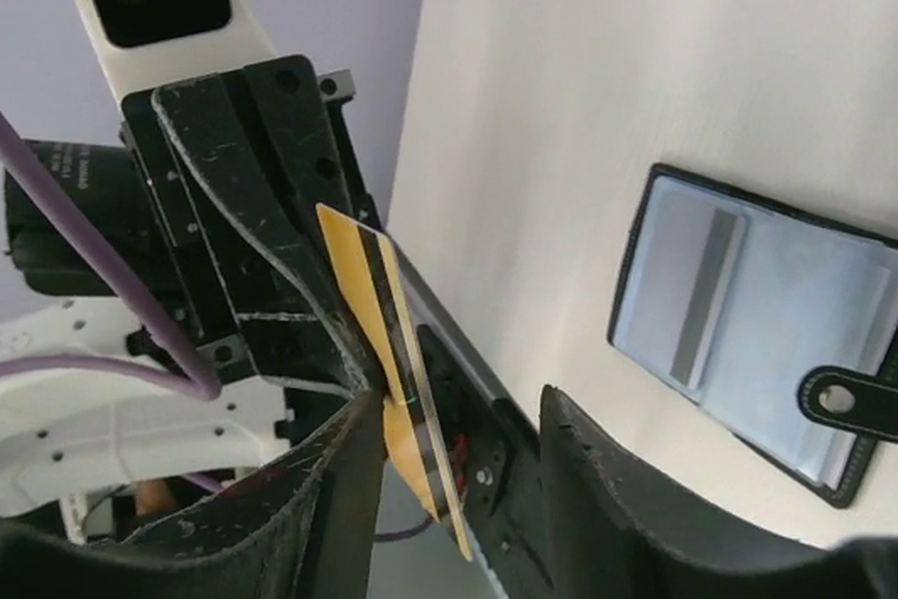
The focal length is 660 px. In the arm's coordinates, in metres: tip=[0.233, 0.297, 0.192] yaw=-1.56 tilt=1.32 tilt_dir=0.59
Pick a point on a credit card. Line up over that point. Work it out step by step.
Credit card: at (375, 307)
Where the gripper would land: (885, 391)
Gap right in the picture ~ -0.018 m
Gap up in the picture ~ 0.022 m
Picture right, in the arm's axes = (cos(yaw), sin(yaw)) = (cos(-1.56), sin(-1.56)) = (0.011, -1.000)
Picture up, in the arm's axes = (-sin(yaw), cos(yaw)) = (1.000, 0.011)
Move = gap right * picture right + gap up * picture up = -0.018 * (0.011, -1.000) + 0.022 * (1.000, 0.011) = (0.022, 0.018) m
New position = tip + move = (0.233, 0.297) + (0.022, 0.018) = (0.255, 0.315) m
Length of the move = sqrt(0.022**2 + 0.018**2) = 0.028 m
Lined up already (within 0.02 m)? 0.028 >= 0.02, so no
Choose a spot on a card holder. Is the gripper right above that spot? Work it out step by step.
Card holder: at (775, 326)
Where the gripper would land: (885, 391)
Gap right in the picture ~ -0.055 m
Gap up in the picture ~ 0.025 m
Picture right, in the arm's axes = (cos(yaw), sin(yaw)) = (cos(-1.56), sin(-1.56)) = (0.011, -1.000)
Picture up, in the arm's axes = (-sin(yaw), cos(yaw)) = (1.000, 0.011)
Move = gap right * picture right + gap up * picture up = -0.055 * (0.011, -1.000) + 0.025 * (1.000, 0.011) = (0.024, 0.055) m
New position = tip + move = (0.233, 0.297) + (0.024, 0.055) = (0.257, 0.352) m
Length of the move = sqrt(0.024**2 + 0.055**2) = 0.060 m
Lined up (within 0.02 m)? 0.060 >= 0.02, so no
